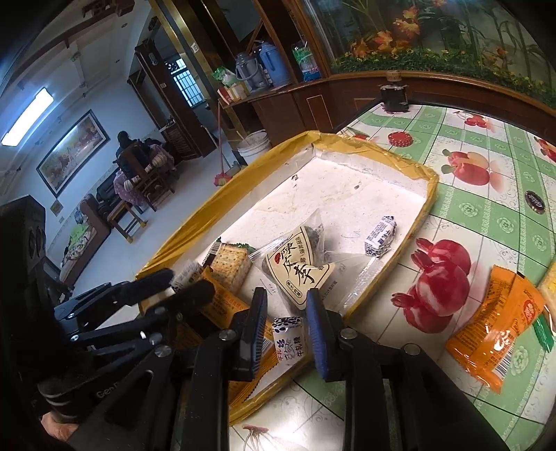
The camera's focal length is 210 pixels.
does the surface at (217, 233) sit further than 30 centimetres away from the lens
Yes or no? No.
Is the camera more than 20 centimetres away from the surface at (312, 254)? Yes or no? No.
camera to the surface at (304, 257) distance pls
No need to be exact. Don't use digits. Fifteen centimetres.
At what distance from the camera does the surface at (344, 164) appear? No need to be exact. Don't use digits. Twenty-six centimetres.
Say how far the surface at (344, 164) is from the surface at (312, 254). No need to be exact. Don't use digits. Sixteen centimetres.
Say which is more distant from the camera: the surface at (301, 100) or the surface at (159, 167). The surface at (159, 167).
Depth to the surface at (171, 135), please. No need to be exact. Don't use digits. Three hundred thirty-six centimetres.
